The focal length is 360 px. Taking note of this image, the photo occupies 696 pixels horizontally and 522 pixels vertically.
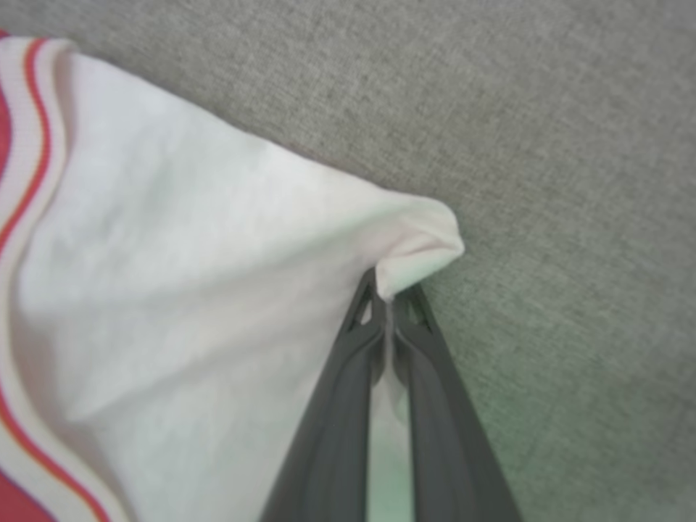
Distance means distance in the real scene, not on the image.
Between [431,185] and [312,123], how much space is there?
32 mm

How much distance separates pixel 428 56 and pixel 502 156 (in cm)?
3.0

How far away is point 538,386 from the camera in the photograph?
9.4cm

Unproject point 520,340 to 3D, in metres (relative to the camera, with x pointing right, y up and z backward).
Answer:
(0.047, -0.021, -0.092)

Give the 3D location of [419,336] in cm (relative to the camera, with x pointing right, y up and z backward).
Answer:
(1.6, -1.7, -7.8)

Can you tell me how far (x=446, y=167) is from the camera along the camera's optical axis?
0.085m

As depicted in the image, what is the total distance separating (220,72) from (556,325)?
0.346 feet

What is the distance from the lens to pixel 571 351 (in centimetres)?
9.2

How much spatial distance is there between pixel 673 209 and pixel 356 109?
3.49 inches

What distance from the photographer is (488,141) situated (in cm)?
8.4

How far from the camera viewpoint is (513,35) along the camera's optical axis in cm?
8.1

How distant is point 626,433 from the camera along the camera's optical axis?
0.096m

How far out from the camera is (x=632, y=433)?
9.6 centimetres

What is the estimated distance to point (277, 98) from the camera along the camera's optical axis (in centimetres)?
8.4

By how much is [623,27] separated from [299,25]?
81mm

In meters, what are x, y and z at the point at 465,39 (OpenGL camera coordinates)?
(0.028, 0.053, -0.081)

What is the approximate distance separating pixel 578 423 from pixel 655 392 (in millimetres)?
25

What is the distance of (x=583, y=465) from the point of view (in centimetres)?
9.8
